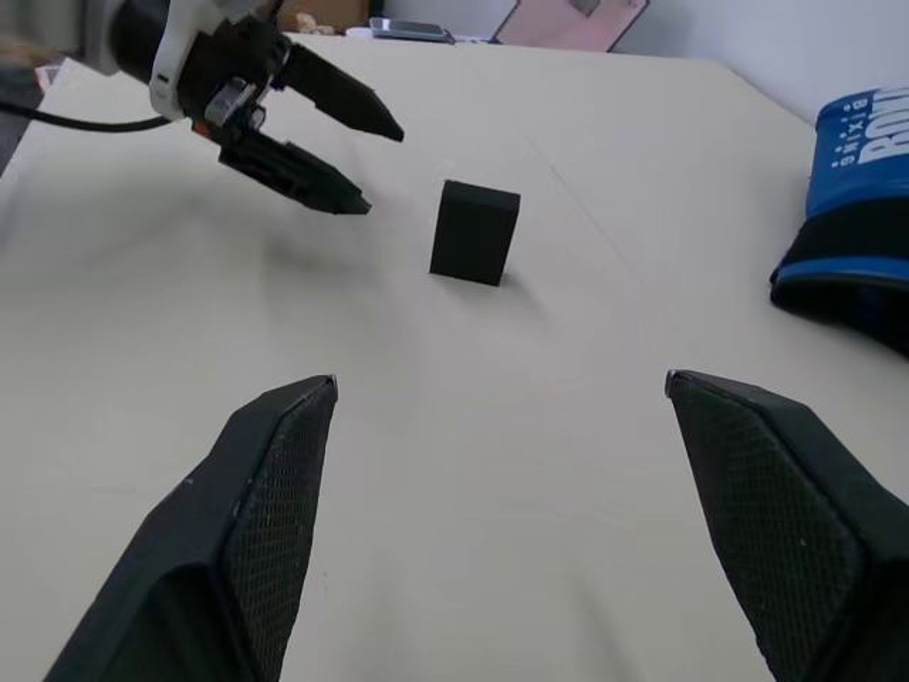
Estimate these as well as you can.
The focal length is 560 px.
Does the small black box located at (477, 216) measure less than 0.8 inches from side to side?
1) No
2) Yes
1
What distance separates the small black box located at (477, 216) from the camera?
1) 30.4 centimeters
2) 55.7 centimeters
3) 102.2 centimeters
1
